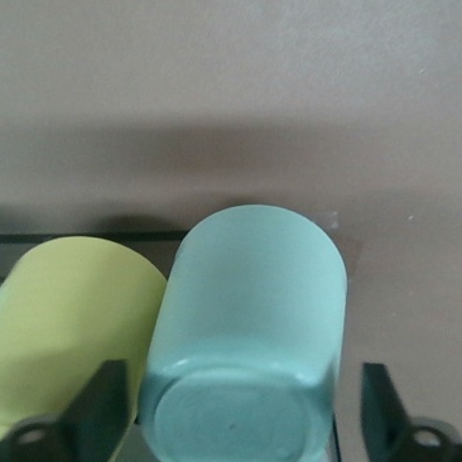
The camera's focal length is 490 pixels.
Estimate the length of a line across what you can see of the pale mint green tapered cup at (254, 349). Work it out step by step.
Real size ≈ 6.0 cm
Opposite edges: (153, 337), (338, 360)
Size in pixels = √((338 - 153)² + (360 - 337)²) = 186 px
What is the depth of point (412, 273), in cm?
29.8
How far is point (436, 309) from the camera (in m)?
0.305
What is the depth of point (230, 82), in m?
0.268
